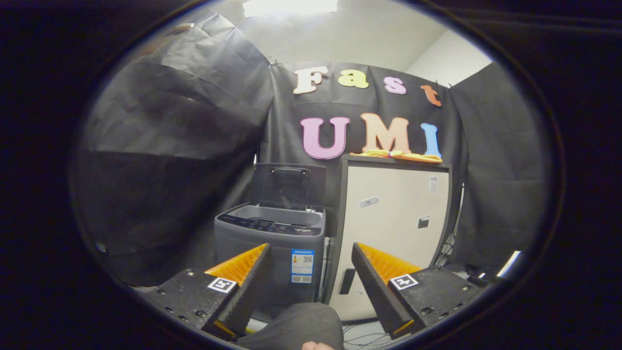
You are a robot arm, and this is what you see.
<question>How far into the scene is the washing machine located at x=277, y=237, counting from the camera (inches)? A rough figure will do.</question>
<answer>16</answer>
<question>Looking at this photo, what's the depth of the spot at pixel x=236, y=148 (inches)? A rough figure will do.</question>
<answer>27</answer>
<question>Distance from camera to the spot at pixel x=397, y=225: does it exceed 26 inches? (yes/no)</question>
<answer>No</answer>
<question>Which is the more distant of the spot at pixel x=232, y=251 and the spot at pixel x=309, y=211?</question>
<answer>spot at pixel x=309, y=211</answer>
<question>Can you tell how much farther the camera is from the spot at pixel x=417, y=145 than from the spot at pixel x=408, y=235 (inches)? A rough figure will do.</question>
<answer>19</answer>
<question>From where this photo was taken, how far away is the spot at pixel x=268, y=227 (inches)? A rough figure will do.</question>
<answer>17</answer>
